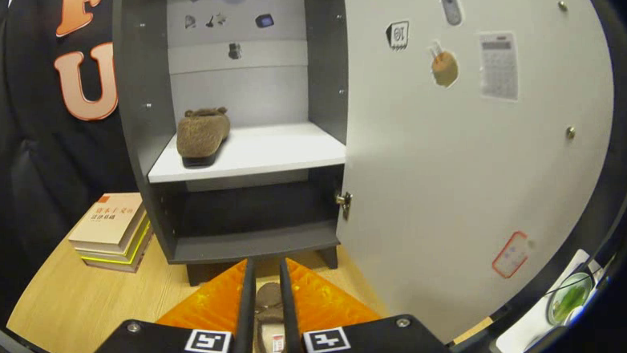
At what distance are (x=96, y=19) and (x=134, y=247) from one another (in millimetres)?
760

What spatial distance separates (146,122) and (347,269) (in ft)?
1.655

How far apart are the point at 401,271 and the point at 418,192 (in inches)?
4.85

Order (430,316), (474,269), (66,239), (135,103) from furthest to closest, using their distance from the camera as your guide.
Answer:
1. (66,239)
2. (135,103)
3. (430,316)
4. (474,269)

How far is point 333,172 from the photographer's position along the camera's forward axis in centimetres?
49.3

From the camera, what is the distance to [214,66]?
538 millimetres

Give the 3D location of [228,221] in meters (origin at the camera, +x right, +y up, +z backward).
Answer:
(-0.169, -0.108, -0.505)

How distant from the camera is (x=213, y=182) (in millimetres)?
608

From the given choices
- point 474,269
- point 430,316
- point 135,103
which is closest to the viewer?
point 474,269

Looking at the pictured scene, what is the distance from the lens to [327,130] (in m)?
0.565

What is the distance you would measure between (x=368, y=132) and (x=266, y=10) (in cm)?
46.5

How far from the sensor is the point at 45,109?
480 mm

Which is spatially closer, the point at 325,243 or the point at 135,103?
the point at 135,103

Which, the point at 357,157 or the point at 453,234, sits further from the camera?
the point at 357,157

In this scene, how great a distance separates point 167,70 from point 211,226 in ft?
1.360

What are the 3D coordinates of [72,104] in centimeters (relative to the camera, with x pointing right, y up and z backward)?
(-72.8, 23.8, -52.0)

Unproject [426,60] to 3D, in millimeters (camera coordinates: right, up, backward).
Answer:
(116, 124, -217)

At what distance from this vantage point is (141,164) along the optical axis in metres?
0.321

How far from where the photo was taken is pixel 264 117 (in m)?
0.643

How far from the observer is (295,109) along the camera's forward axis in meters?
0.660

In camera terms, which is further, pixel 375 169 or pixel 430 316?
pixel 375 169

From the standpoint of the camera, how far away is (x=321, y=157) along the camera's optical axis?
1.383ft

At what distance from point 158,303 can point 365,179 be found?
0.451 meters
